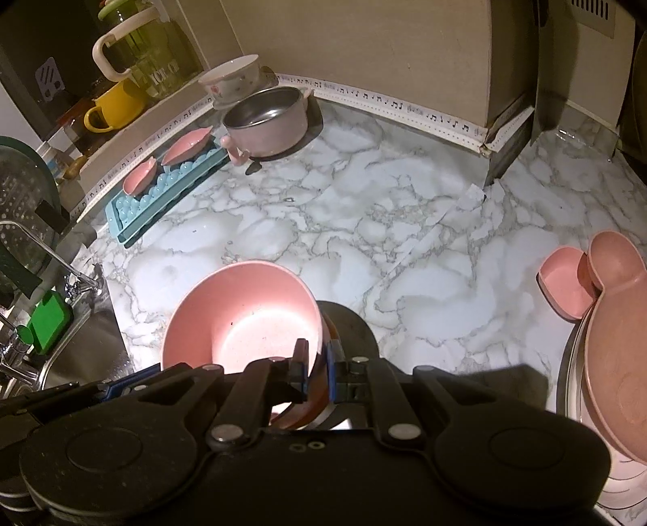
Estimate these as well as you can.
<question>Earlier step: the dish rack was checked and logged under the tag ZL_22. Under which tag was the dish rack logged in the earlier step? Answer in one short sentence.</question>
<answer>The dish rack was logged under the tag ZL_22.</answer>
<question>Need the farther of pixel (359, 105) and the small pink dish at (563, 285) from the camera.</question>
<answer>Pixel (359, 105).</answer>
<question>Any idea how far pixel (359, 105) is from the small pink dish at (563, 285) (cm)?</question>
<answer>33.0 cm.</answer>
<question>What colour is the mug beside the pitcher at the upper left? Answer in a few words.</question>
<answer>Yellow</answer>
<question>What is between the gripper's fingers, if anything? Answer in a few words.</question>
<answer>The edge of a pink bowl</answer>
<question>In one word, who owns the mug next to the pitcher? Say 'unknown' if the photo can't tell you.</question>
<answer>Unknown</answer>
